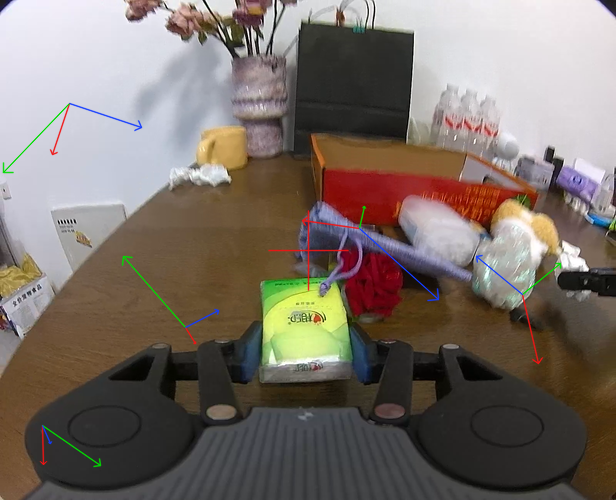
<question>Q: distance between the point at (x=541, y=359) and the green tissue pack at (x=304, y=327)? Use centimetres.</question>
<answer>19.9 cm</answer>
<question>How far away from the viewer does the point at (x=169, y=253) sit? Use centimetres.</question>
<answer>28.8 cm</answer>
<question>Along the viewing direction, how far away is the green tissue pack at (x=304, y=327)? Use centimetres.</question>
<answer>14.7 cm</answer>
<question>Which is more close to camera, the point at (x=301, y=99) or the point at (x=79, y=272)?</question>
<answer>the point at (x=79, y=272)</answer>
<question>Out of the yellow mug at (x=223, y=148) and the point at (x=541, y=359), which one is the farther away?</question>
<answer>the yellow mug at (x=223, y=148)</answer>
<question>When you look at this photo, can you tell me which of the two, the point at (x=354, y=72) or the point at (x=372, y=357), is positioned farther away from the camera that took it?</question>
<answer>the point at (x=354, y=72)</answer>
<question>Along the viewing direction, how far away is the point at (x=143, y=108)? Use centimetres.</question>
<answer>64.6 cm</answer>
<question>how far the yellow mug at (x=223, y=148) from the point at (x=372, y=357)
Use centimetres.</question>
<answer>51.7 cm</answer>
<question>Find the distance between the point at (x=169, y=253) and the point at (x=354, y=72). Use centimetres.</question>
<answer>52.2 cm</answer>
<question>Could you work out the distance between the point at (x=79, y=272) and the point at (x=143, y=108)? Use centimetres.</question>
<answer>63.4 cm</answer>
